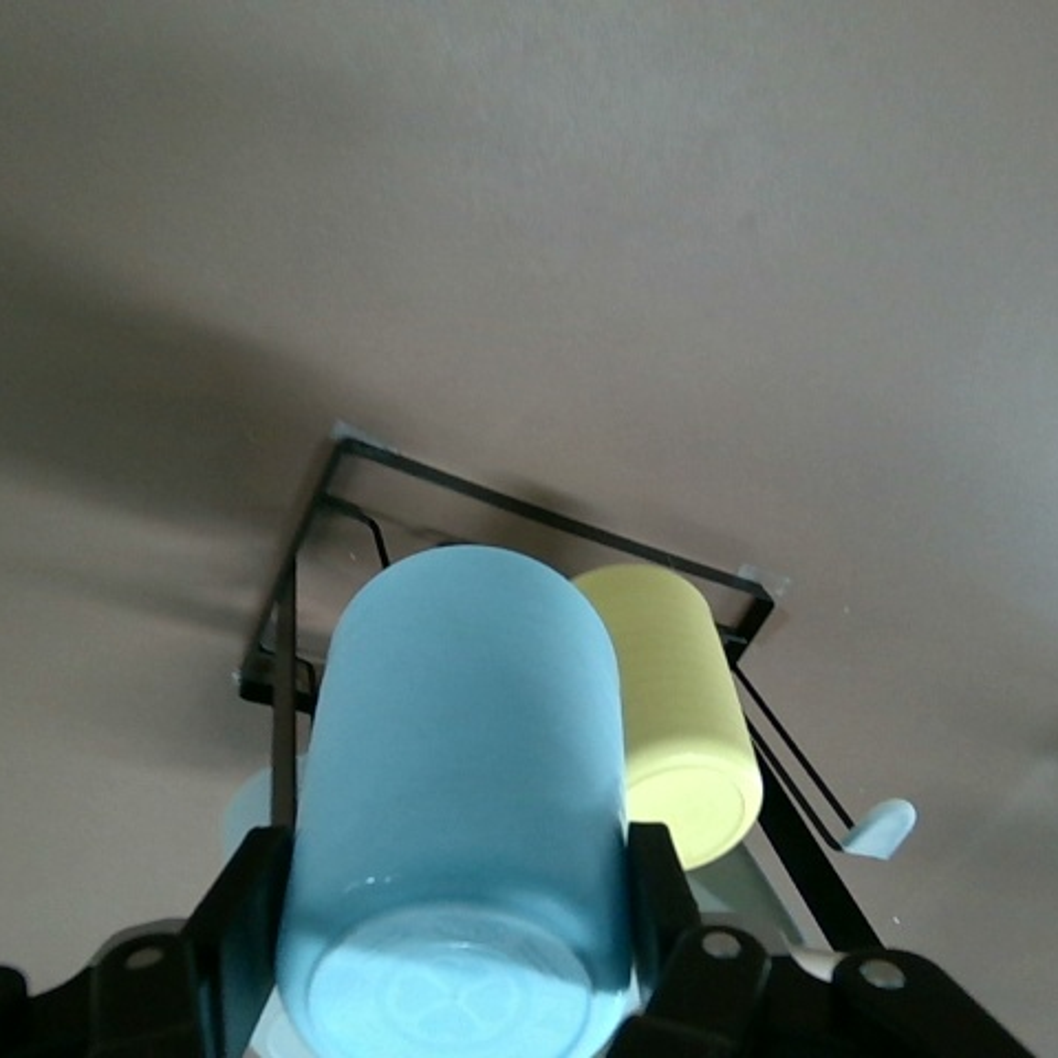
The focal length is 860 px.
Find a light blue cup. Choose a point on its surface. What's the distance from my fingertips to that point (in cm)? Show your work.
Where the fingertips would meet: at (460, 861), depth: about 16.4 cm
Light blue cup: at (455, 924), depth: about 12.0 cm
Forward = object depth - fingertip depth = 12.0 - 16.4 = -4.4 cm
Right of the fingertips: about 0.2 cm
Down from the fingertips: about -0.8 cm
Total distance = sqrt(forward^2 + right^2 + down^2) = sqrt((-4.4)^2 + 0.2^2 + (-0.8)^2) = 4.5 cm
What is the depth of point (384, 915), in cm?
12.0
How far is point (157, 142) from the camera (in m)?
0.284
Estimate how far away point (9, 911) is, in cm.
43.4
